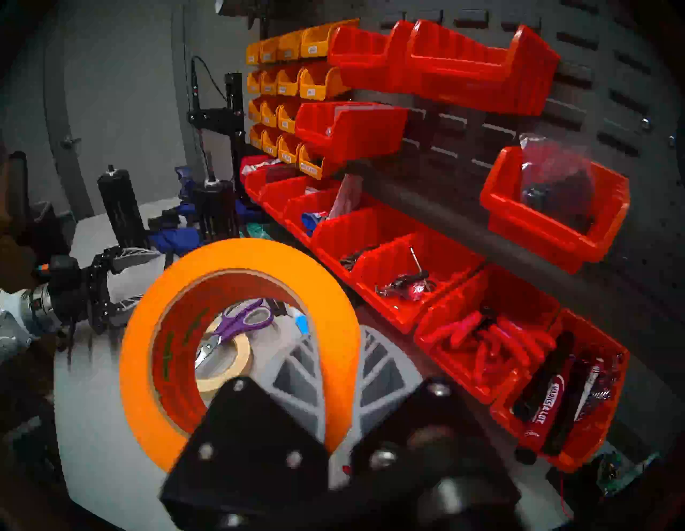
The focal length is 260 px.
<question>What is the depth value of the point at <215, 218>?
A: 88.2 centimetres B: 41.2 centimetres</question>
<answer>B: 41.2 centimetres</answer>
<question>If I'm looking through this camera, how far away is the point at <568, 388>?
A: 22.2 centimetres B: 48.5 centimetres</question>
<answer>A: 22.2 centimetres</answer>
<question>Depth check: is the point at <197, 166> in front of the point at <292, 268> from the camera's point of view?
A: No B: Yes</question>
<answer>A: No</answer>
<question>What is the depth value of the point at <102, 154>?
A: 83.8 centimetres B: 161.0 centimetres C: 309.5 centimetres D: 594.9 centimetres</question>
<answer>B: 161.0 centimetres</answer>
